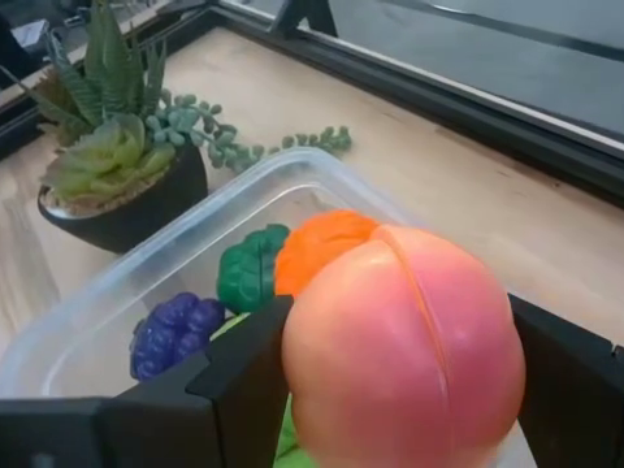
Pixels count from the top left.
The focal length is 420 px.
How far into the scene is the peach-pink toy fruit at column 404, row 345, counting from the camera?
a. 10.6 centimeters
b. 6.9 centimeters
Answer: b.
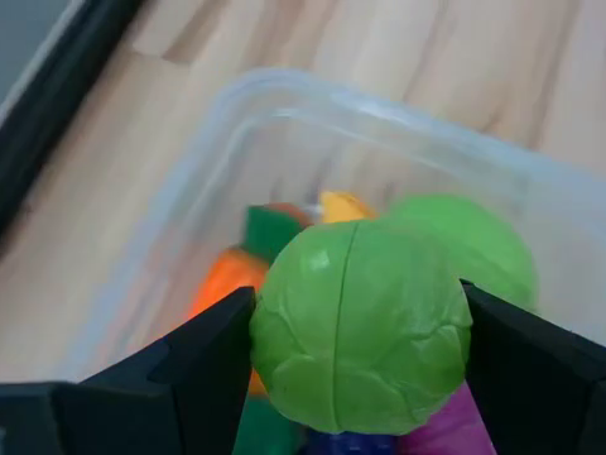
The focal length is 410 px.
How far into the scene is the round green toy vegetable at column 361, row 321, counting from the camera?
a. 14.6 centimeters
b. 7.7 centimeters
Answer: b.
